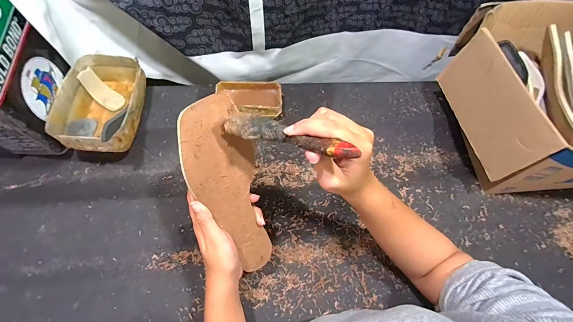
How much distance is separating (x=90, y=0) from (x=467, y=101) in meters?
0.819

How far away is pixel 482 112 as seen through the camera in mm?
489

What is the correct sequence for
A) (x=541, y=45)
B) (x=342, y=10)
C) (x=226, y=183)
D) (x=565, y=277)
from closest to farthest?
1. (x=226, y=183)
2. (x=565, y=277)
3. (x=541, y=45)
4. (x=342, y=10)

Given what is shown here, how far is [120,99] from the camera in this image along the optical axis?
1.868 ft

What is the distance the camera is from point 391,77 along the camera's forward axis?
3.090 ft

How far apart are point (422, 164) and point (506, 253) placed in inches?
8.07

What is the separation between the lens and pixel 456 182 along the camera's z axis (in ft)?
1.818

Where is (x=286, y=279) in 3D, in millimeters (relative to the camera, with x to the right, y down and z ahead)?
(0, 188, 460)

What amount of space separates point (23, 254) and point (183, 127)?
394 millimetres

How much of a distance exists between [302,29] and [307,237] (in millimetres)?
497

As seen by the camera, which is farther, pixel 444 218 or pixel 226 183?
pixel 444 218

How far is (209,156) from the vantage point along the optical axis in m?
0.325

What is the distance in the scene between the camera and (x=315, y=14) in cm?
68.1

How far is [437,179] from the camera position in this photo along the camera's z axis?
55.4 centimetres

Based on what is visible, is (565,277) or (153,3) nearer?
(565,277)

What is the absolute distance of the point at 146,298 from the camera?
0.443 metres

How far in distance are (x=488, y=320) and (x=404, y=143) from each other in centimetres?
38.8

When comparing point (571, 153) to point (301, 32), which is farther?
point (301, 32)

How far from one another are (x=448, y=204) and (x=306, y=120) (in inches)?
15.92

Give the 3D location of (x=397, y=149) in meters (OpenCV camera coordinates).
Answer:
(0.229, -0.023, 0.600)

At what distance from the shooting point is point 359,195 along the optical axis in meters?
0.319

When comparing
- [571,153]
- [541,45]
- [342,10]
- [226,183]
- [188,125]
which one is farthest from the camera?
[342,10]

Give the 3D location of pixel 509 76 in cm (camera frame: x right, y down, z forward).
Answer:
(34.0, -12.9, 44.1)
